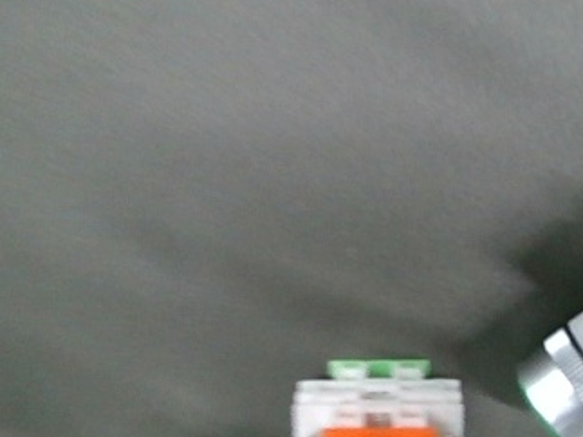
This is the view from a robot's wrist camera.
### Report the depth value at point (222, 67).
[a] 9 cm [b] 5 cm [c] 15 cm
[c]

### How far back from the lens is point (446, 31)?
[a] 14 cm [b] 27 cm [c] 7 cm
[a]

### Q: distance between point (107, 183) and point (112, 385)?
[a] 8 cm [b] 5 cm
[b]

